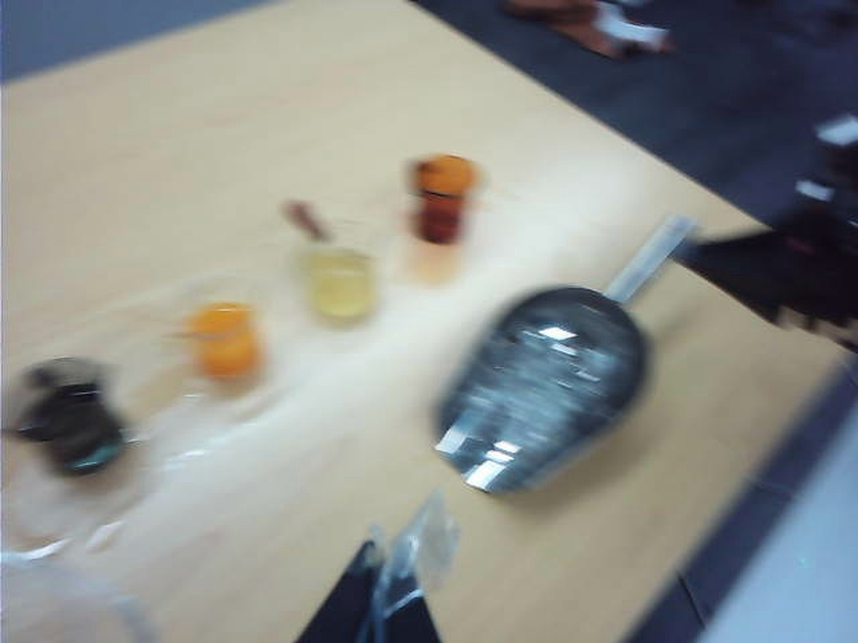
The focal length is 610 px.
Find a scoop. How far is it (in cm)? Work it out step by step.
Location: (543, 389)
Edge pixels: (530, 295), (623, 416)
Size in the image = sqrt((623 - 530)**2 + (416 - 295)**2) = 153 px
Real size ~ 11.4 cm
Depth = focal length * real size / size in the image = 610 * 11.4 / 153 = 45.5 cm
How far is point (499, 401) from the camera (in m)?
0.45
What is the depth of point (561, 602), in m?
0.38
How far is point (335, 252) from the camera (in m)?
0.52
